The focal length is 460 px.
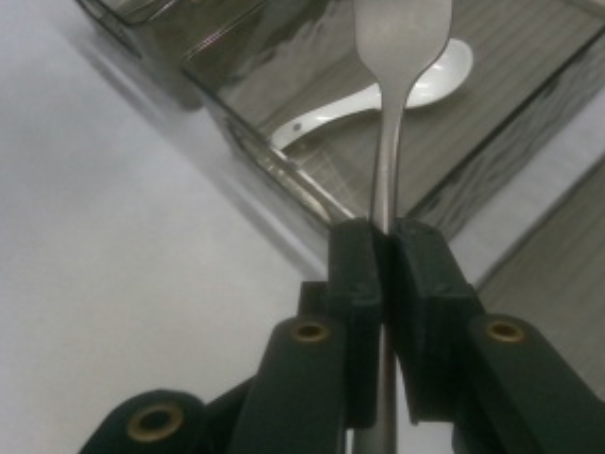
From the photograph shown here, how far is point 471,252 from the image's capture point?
24.7cm

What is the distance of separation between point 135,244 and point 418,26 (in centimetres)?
24.7

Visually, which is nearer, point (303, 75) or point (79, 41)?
point (303, 75)

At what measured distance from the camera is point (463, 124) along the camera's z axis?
11.13 inches

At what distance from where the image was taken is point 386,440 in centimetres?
8.9

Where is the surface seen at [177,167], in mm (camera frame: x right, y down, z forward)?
(-82, -40, 316)

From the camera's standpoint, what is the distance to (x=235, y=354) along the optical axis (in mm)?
249

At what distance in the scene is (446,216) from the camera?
0.215m

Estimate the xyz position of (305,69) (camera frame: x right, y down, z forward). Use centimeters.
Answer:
(0.3, -10.7, 31.3)

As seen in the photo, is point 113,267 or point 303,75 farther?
point 303,75

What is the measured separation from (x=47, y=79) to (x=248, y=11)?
212 mm

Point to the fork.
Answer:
[384, 148]

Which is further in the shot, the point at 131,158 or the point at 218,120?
the point at 131,158

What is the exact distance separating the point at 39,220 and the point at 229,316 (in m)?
0.155

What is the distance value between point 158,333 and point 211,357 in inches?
1.40

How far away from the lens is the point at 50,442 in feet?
0.818

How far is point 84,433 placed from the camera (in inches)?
9.76

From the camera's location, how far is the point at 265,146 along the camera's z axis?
0.214 meters
